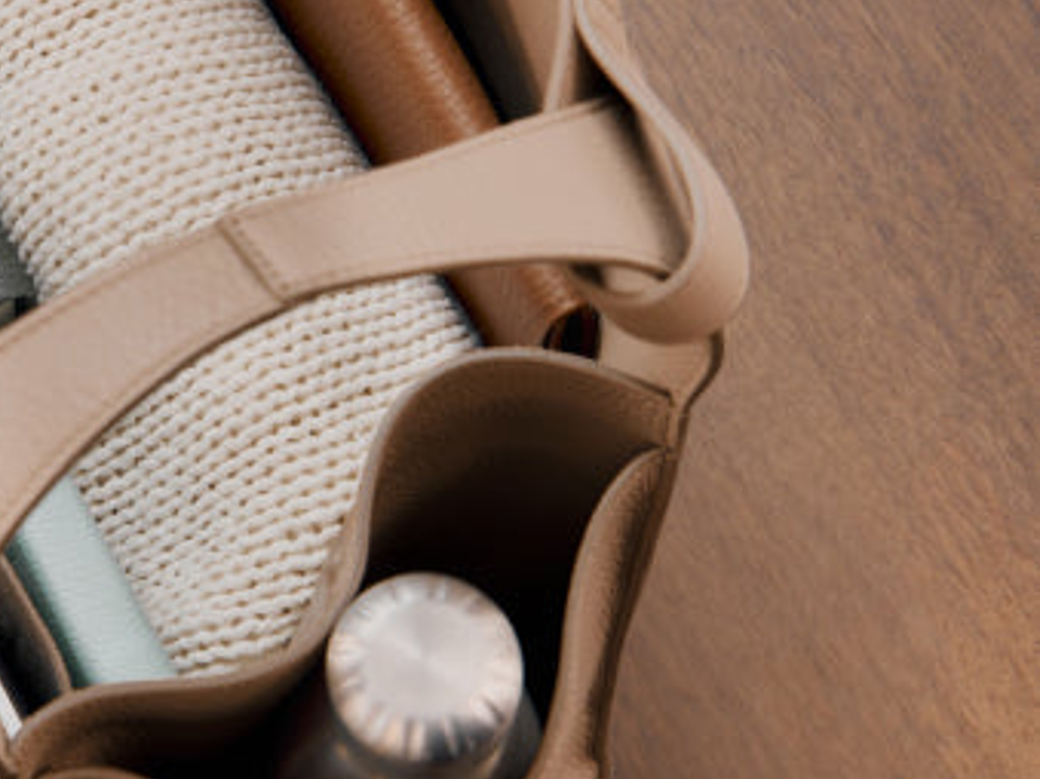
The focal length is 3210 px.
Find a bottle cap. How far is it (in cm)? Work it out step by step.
Pixel: (424, 673)
Edge pixels: (351, 602), (501, 746)
Size in pixels = sqrt((501 - 351)**2 + (746 - 602)**2) = 208 px
Actual size ~ 4.1 cm
Depth = focal length * actual size / size in pixels = 3210 * 4.1 / 208 = 63.3 cm
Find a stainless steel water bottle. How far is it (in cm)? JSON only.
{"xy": [403, 722], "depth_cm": 63.0}
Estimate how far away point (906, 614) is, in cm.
78.9
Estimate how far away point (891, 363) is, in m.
0.800
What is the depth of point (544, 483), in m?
0.698
